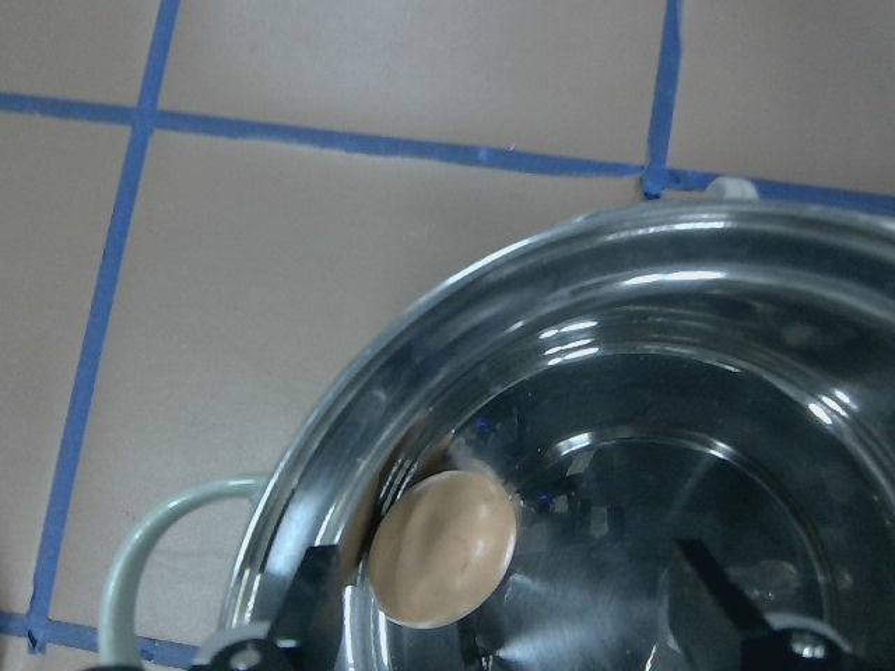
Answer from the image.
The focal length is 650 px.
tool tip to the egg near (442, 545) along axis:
44 millimeters
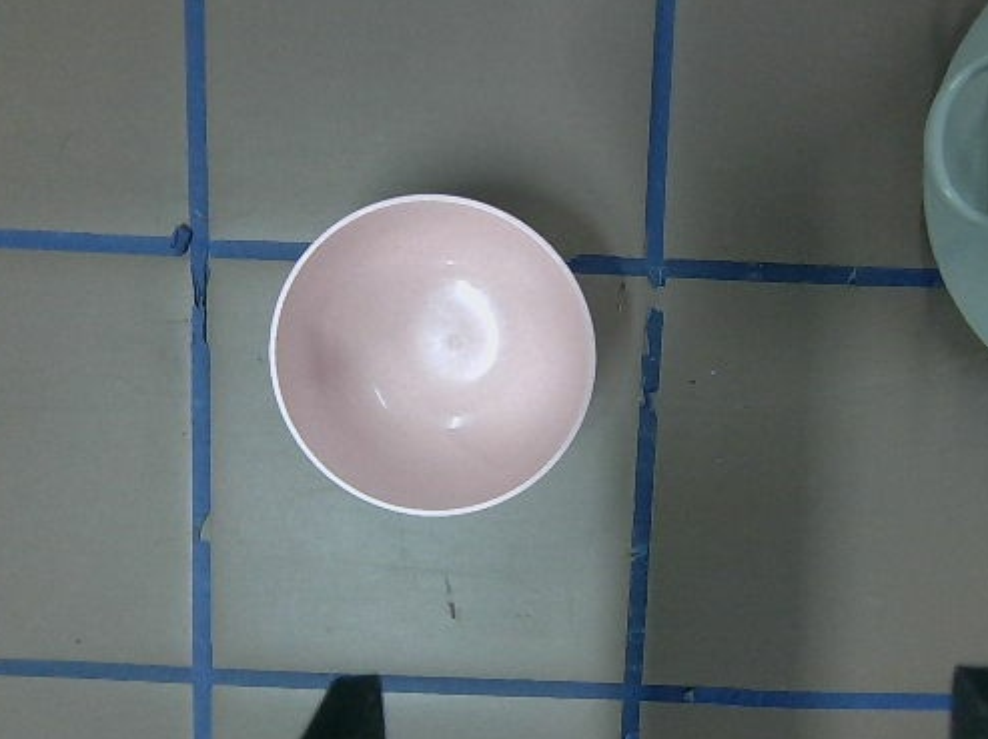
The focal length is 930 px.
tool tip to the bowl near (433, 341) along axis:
333 millimeters
